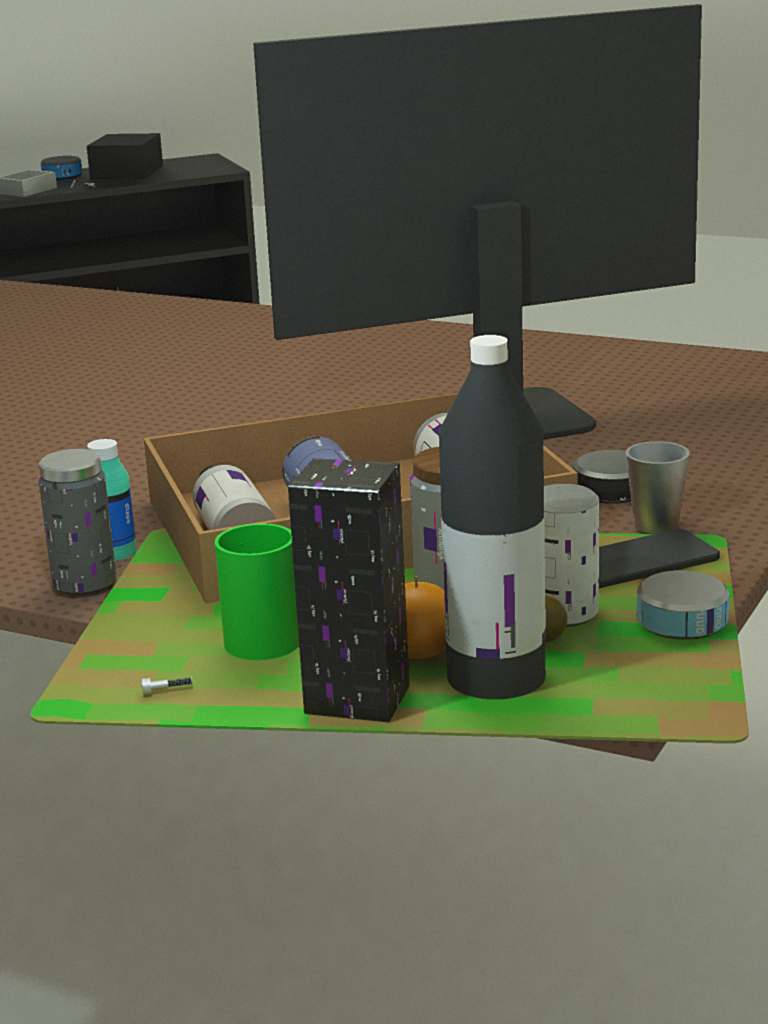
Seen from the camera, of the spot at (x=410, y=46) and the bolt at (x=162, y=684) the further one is the spot at (x=410, y=46).
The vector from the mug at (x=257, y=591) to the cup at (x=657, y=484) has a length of 0.5 m.
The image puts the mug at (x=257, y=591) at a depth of 1.6 m.
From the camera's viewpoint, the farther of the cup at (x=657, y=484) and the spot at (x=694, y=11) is the spot at (x=694, y=11).
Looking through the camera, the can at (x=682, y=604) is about 1.6 m away.
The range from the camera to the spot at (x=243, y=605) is 1.6 m.
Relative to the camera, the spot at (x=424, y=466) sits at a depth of 1.6 m.
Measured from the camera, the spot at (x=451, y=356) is 2.4 m away.
